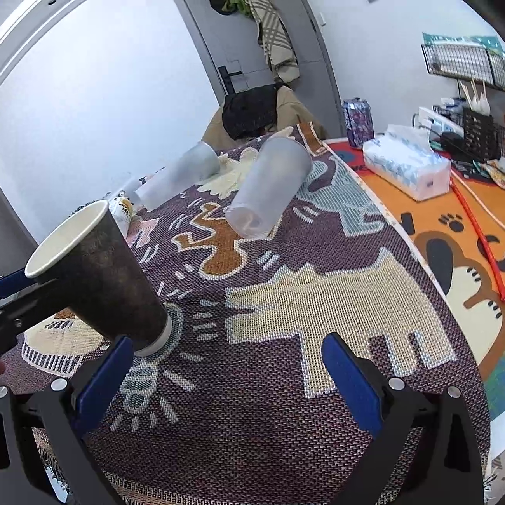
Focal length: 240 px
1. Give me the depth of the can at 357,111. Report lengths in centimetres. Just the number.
36.2
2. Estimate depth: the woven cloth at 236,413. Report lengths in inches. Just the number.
6.0
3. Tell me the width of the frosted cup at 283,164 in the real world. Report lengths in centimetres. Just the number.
6.6
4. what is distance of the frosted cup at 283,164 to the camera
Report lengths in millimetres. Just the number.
298
